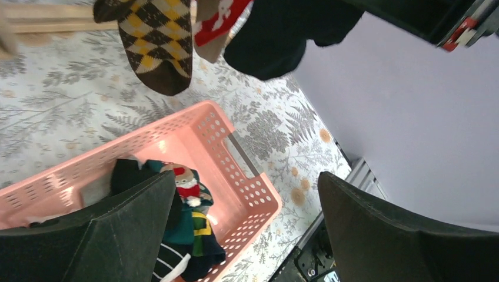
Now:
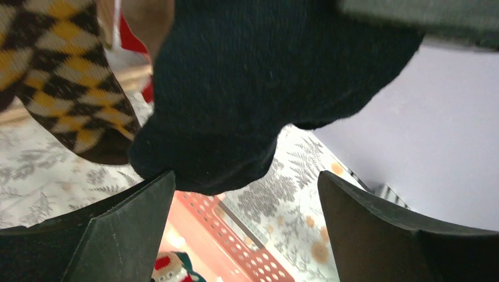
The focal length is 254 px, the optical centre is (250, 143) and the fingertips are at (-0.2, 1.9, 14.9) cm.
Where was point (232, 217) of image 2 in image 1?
[238, 148]
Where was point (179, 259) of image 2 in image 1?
[191, 172]
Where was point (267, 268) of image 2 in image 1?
[257, 193]
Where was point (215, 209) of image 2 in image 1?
[224, 140]
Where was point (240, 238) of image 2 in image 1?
[240, 166]
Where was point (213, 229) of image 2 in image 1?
[218, 157]
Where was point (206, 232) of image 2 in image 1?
[211, 159]
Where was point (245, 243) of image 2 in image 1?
[243, 171]
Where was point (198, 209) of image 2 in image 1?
[209, 139]
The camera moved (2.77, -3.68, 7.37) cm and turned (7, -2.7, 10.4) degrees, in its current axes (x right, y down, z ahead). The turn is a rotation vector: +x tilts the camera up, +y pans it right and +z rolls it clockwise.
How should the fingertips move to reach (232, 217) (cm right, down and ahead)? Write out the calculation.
Match in image 1: (238, 148)
Lens distortion: small
Corrected for the turn = (238, 148) rotated by (-7, 2.7, -10.4) degrees = (254, 180)
Parallax in y = 180 - 217 = -37 px
Pixels from centre = 180 - 143 = 37 px
Depth = (focal length * move down - pixels from centre * move ahead) / parallax = (254 * (-3.68) - 37 * 7.37) / (-37) = (-934.72 - 272.69) / (-37) = -1207.41 / (-37) = 32.6 cm
Right of the camera = (x - centre x) * depth / focal length = (232 - 250) * 32.6 / 254 = -2.3 cm
Down from the camera = (y - centre y) * depth / focal length = (217 - 143) * 32.6 / 254 = 9.5 cm
Offset = (right, down, depth) - fingertips = (-2.3, 9.5, 32.6) - (-0.2, 1.9, 14.9) = (-2.1, 7.6, 17.7) cm
Would closing now pinch that exact spot? no
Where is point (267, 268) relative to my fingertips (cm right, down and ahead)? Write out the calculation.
Match in image 1: (257, 193)
Lens distortion: small
Corrected for the turn = (257, 193) rotated by (-7, 2.7, -10.4) degrees = (281, 223)
Parallax in y = 223 - 268 = -45 px
Pixels from centre = 223 - 143 = 80 px
Depth = (focal length * move down - pixels from centre * move ahead) / parallax = (254 * (-3.68) - 80 * 7.37) / (-45) = (-934.72 - 589.6) / (-45) = -1524.32 / (-45) = 33.9 cm
Right of the camera ≈ 2.2 cm
Down from the camera ≈ 16.8 cm
Offset = (right, down, depth) - fingertips = (2.2, 16.8, 33.9) - (-0.2, 1.9, 14.9) = (2.4, 14.9, 19.0) cm
Would closing now pinch that exact spot? no
